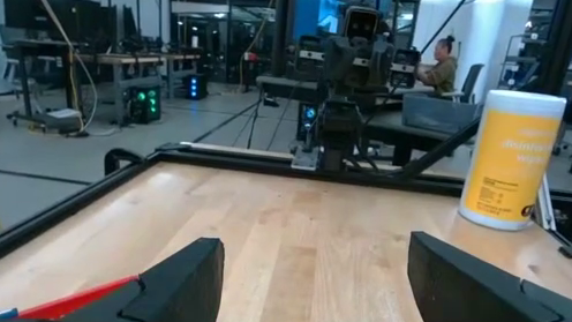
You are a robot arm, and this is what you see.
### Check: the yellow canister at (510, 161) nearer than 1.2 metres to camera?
yep

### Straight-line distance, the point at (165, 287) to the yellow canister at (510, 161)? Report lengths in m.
That's roughly 0.62 metres.

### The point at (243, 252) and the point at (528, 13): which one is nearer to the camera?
That would be the point at (243, 252).

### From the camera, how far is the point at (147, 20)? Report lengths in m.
About 5.46 metres.

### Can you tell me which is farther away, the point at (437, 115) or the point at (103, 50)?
The point at (103, 50) is further away.

